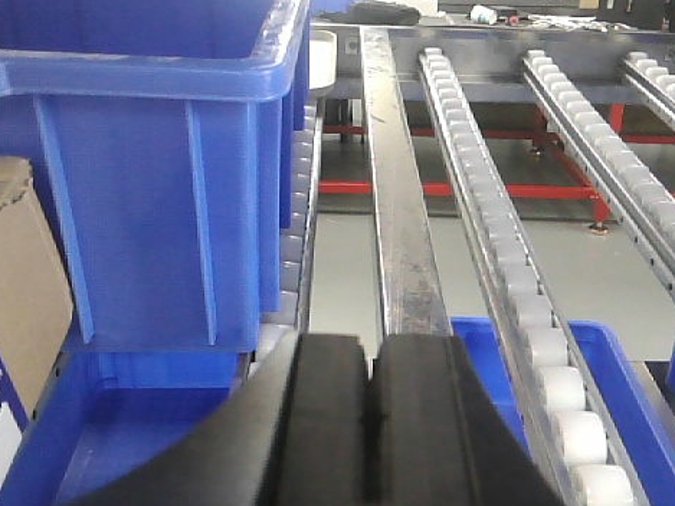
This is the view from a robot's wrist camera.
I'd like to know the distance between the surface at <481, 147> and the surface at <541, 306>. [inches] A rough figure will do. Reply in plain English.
They're about 11 inches apart.
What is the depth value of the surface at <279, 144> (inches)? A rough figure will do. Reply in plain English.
About 16 inches from the camera.
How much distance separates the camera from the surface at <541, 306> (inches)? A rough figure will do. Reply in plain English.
19 inches or so.
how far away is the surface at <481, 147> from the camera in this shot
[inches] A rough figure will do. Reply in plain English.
Roughly 28 inches from the viewpoint.
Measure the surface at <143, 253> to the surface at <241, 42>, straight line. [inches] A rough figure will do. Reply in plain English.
I get 17 inches.
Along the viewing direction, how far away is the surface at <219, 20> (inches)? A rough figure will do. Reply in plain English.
29 inches, roughly.
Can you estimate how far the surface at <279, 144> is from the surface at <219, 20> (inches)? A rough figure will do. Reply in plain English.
It's about 15 inches.
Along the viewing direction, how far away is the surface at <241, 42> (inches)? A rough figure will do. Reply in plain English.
Estimated at 29 inches.
